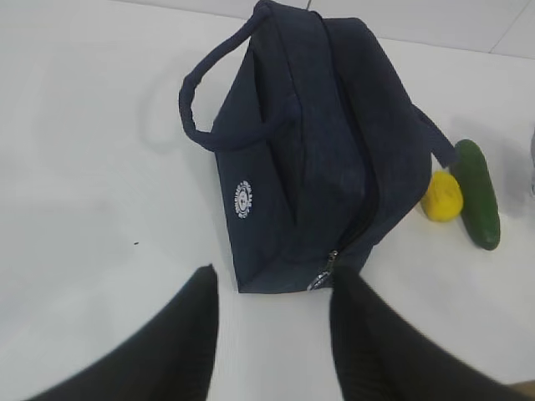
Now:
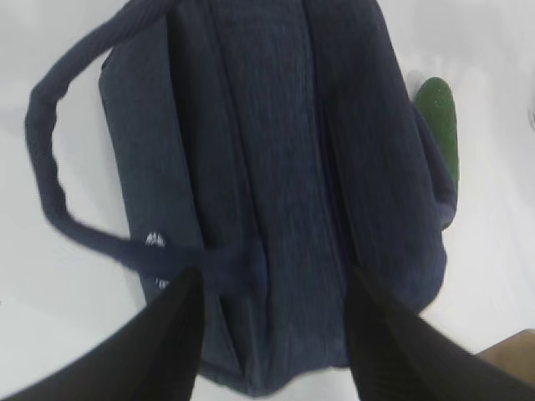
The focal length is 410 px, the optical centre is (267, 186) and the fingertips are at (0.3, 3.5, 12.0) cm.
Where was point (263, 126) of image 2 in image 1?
[300, 59]
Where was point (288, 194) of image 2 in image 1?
[316, 94]
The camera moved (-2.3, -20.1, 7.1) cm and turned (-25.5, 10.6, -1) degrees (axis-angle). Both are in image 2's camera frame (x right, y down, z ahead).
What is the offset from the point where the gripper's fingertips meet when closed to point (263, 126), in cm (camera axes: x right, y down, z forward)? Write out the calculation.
Same point in image 1: (300, 59)
Lens distortion: small
Corrected for the turn = (300, 59) rotated by (25.5, -10.6, 1) degrees = (226, -193)
Parallax in y = -193 - 126 = -319 px
Pixels from centre = -193 - 186 = -379 px
Depth = (focal length × move down - pixels from centre × move ahead) / parallax = (410 × (-20.1) - (-379) × 7.1) / (-319) = (-8241 - (-2690.9)) / (-319) = -5550.1 / (-319) = 17.4 cm
Right of the camera = (x - centre x) × depth / focal length = (263 - 267) × 17.4 / 410 = -0.2 cm
Down from the camera = (y - centre y) × depth / focal length = (126 - 186) × 17.4 / 410 = -2.5 cm
From the fingertips = (right, down, depth) - fingertips = (-0.2, -2.5, 17.4) - (0.3, 3.5, 12.0) = (-0.5, -6.0, 5.4) cm
Would closing now pinch that exact spot? no
